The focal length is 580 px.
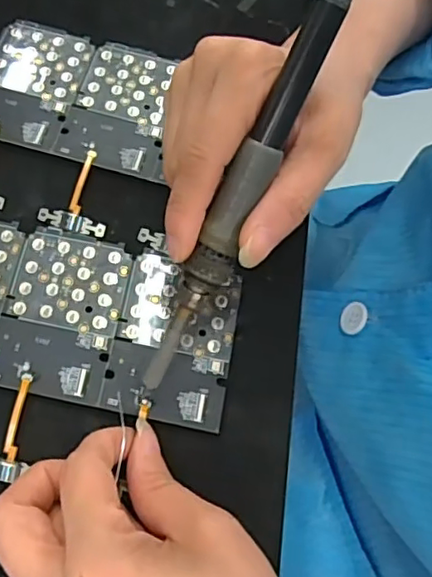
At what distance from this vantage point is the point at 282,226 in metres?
0.225

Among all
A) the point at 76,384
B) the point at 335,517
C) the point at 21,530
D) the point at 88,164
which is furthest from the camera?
the point at 335,517

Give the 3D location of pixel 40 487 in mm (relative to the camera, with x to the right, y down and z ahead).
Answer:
(-69, 76, 227)

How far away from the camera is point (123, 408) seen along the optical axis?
26.9 cm

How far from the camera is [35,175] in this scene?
11.70 inches

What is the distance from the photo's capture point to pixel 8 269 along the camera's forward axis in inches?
11.01

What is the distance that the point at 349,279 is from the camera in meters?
0.393

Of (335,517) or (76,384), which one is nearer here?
(76,384)

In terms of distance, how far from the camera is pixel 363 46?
276 millimetres

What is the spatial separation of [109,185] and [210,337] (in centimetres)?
9.6

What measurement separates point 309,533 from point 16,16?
0.389 meters

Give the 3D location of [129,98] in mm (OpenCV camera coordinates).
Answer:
(-49, -107, 314)

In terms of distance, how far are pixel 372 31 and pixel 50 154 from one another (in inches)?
6.79

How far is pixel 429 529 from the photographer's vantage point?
0.984ft

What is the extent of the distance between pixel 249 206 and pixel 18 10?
0.213 m

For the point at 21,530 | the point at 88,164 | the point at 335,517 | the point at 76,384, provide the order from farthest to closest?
the point at 335,517
the point at 88,164
the point at 76,384
the point at 21,530

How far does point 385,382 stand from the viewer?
0.324 meters

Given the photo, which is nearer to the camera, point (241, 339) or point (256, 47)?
point (256, 47)

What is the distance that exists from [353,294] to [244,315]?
0.365ft

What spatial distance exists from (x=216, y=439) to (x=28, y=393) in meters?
0.088

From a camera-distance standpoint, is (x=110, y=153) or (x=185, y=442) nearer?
(x=185, y=442)

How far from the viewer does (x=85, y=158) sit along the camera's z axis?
0.984 ft

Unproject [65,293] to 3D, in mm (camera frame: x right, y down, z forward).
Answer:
(-75, 2, 280)
